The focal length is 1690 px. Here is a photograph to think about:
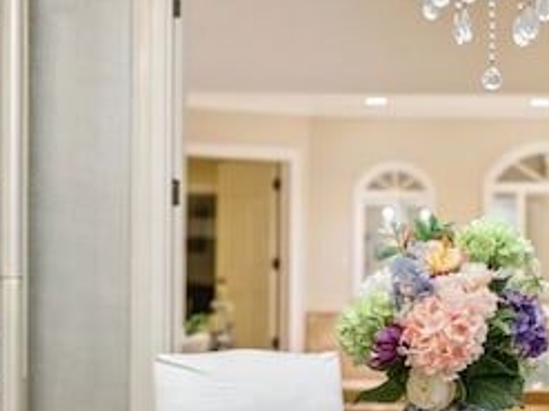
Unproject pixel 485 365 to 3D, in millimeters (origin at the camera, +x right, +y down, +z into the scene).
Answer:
(331, 251, 2626)

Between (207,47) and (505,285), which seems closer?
(505,285)

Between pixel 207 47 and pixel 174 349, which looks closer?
pixel 174 349

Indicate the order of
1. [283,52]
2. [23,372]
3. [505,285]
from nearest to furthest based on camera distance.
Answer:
[505,285] < [23,372] < [283,52]

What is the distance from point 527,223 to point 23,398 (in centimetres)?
994

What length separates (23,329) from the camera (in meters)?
4.56

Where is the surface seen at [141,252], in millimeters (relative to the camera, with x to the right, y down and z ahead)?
(-368, 130, 4710)

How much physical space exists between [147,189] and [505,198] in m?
9.65

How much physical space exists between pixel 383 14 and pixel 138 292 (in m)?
6.33

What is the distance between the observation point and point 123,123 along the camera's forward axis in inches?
187

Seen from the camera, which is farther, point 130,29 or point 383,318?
point 130,29

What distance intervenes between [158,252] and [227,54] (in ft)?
20.9

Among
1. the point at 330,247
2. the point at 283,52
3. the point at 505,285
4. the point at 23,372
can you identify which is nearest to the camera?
the point at 505,285

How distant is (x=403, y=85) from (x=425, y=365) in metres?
8.48

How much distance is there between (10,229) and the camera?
454 cm

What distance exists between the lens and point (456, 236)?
267cm

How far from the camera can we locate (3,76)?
4.55m

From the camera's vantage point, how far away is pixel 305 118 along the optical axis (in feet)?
45.7

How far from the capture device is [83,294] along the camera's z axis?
4719mm

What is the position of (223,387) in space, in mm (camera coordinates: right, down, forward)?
(-111, 396, 3668)

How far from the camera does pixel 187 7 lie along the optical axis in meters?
10.5

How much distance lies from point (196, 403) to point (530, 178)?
35.0 feet

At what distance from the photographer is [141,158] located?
4.73m
